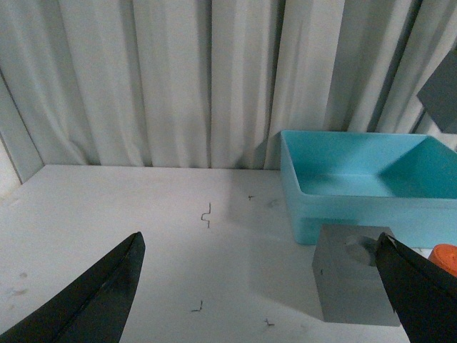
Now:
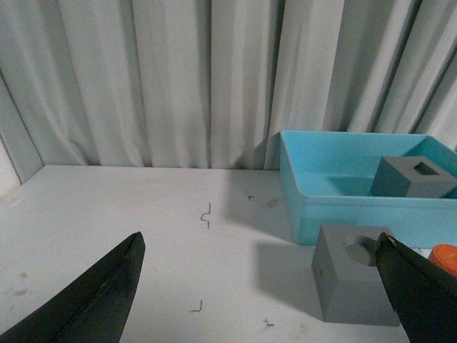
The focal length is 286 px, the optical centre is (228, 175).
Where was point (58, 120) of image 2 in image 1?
[58, 119]
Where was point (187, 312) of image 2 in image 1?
[187, 312]
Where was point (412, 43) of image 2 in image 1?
[412, 43]
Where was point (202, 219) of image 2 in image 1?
[202, 218]
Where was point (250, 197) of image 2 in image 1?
[250, 197]
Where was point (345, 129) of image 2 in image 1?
[346, 129]
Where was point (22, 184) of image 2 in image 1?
[22, 184]
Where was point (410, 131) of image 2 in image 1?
[410, 131]
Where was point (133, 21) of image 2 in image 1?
[134, 21]
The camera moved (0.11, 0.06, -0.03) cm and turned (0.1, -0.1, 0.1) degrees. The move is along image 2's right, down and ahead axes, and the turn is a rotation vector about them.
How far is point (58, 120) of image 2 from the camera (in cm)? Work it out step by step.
In image 1: (58, 119)
Lens distortion: small
Corrected for the turn = (58, 119) rotated by (-0.1, 0.1, -0.1) degrees = (59, 120)
Shift in x = 59 - 58 = 1 px, too small to triangulate
Depth ≈ 60.4 cm
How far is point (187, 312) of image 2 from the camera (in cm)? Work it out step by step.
In image 1: (187, 312)
Lens distortion: small
Corrected for the turn = (187, 312) rotated by (-0.1, 0.1, -0.1) degrees = (188, 313)
Shift in x = 188 - 187 = 1 px, too small to triangulate
Depth ≈ 36.3 cm
